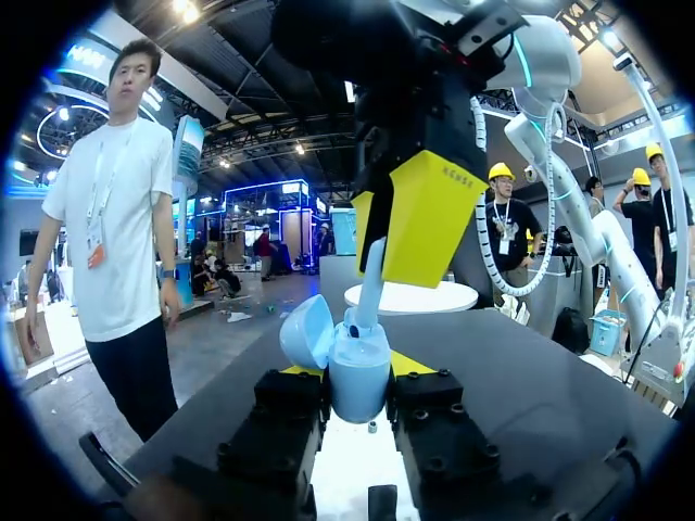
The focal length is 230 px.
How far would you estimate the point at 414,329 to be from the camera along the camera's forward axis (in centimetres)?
54.1

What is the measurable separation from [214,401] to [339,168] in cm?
656.6

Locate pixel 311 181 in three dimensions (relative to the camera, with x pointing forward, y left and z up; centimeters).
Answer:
(604.1, 131.6, 235.7)

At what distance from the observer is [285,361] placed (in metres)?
0.383

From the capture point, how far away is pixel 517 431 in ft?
0.521

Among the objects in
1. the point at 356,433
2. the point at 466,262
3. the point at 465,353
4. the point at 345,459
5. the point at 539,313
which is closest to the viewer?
the point at 345,459

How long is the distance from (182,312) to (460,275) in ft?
10.293

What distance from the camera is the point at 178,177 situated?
2197 mm

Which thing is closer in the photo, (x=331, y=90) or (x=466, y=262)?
(x=466, y=262)

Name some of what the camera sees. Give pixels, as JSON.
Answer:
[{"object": "pale earbud", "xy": [371, 282]}]

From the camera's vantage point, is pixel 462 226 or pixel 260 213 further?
pixel 260 213

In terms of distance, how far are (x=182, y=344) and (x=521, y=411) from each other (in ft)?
8.156

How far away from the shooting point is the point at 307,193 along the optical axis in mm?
5578

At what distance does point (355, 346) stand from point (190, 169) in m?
3.595

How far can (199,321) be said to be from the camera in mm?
2336

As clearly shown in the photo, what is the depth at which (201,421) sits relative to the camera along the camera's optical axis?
18.4 cm

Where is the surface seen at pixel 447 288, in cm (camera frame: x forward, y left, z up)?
(113.5, -47.3, -11.9)

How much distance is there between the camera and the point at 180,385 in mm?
1049
